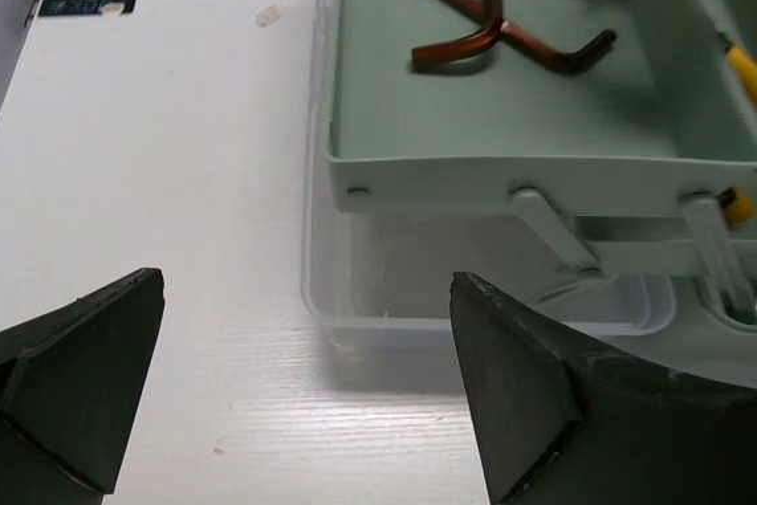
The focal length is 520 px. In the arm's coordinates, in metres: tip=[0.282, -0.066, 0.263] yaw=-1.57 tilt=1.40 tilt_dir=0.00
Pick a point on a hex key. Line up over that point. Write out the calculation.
Hex key: at (573, 62)
Where the gripper would land: (316, 424)
Gap right in the picture ≈ 0.133 m
Gap up in the picture ≈ 0.143 m
Picture right, in the arm's axes = (cos(yaw), sin(yaw)) = (cos(-1.57), sin(-1.57)) = (0.001, -1.000)
Picture up, in the arm's axes = (-sin(yaw), cos(yaw)) = (1.000, 0.001)
Move = gap right × picture right + gap up × picture up = 0.133 × (0.001, -1.000) + 0.143 × (1.000, 0.001) = (0.143, -0.133) m
New position = tip + move = (0.282, -0.066) + (0.143, -0.133) = (0.425, -0.199) m
Length of the move = √(0.143² + (-0.133)²) = 0.195 m
Lined up before the move (within 0.02 m)? 0.195 ≥ 0.02, so no
